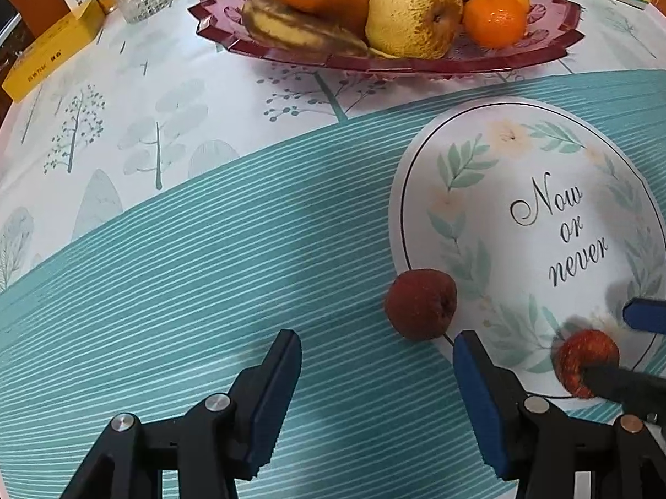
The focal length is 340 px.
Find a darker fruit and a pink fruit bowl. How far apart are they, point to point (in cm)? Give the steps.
Darker fruit: at (420, 304), depth ≈ 13.4 cm
Pink fruit bowl: at (551, 39), depth ≈ 14.8 cm
Offset across the image ≈ 16.7 cm
Depth offset = 14.8 - 13.4 = 1.4 cm
Straight-line distance = sqrt(offset across the image^2 + depth offset^2) = sqrt(16.7^2 + 1.4^2) = 16.8 cm
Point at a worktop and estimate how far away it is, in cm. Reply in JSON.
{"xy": [166, 188], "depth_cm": 18.6}
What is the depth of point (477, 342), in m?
0.107
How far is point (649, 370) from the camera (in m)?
0.145
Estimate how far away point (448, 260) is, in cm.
17.0
